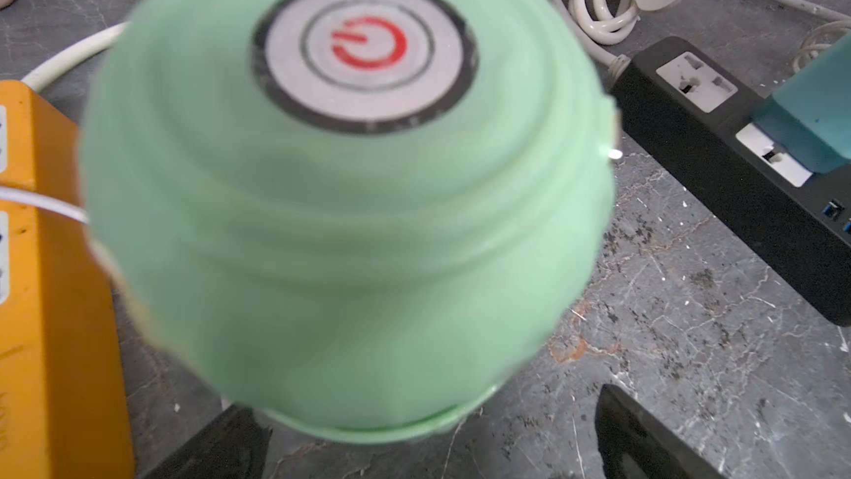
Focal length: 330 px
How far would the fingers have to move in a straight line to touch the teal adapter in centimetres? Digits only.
20.2

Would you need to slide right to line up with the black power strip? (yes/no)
yes

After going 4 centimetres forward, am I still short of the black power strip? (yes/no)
yes

